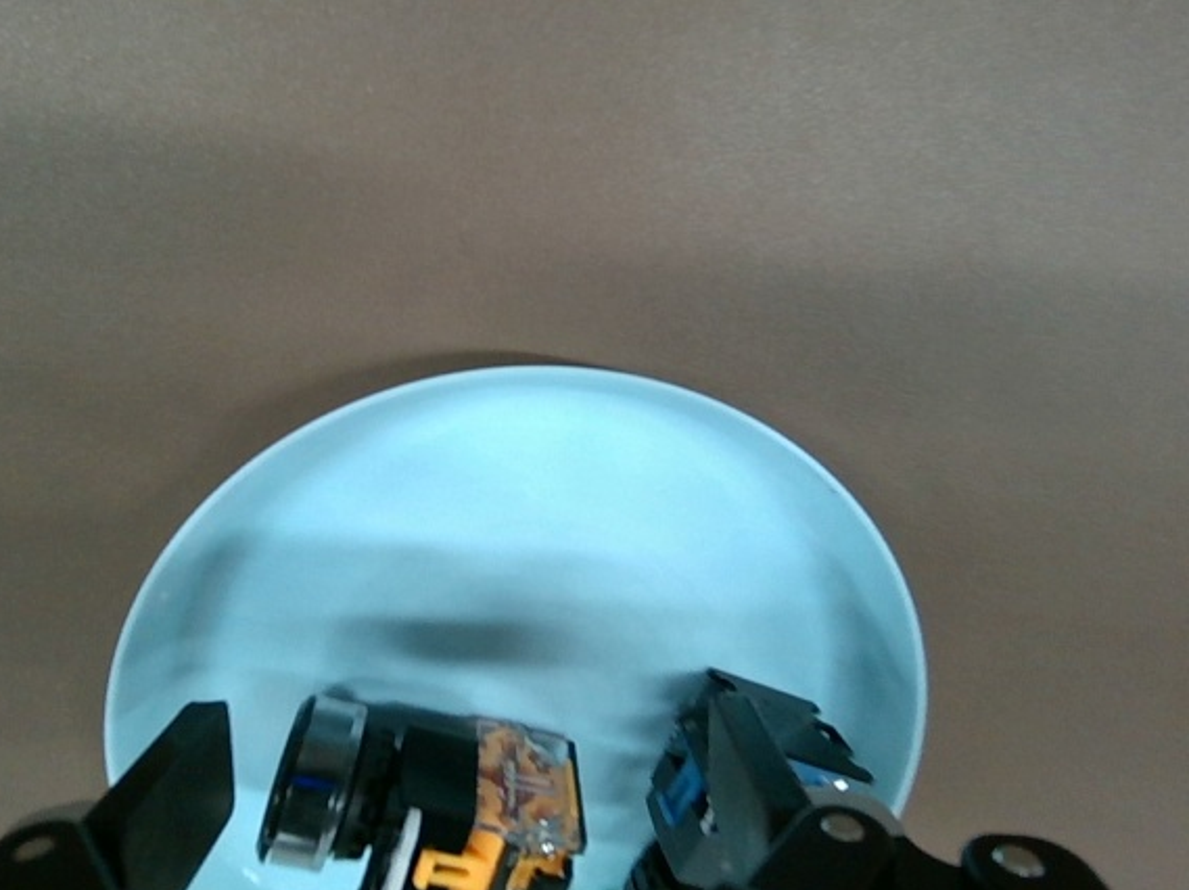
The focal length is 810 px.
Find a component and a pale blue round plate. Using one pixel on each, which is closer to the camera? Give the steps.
Component: at (462, 805), depth ≈ 16.7 cm
Pale blue round plate: at (535, 546), depth ≈ 18.8 cm
Comparison: 16.7 < 18.8
Closer: component
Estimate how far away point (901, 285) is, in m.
0.179
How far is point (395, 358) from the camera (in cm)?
17.5
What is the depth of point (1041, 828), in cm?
22.7
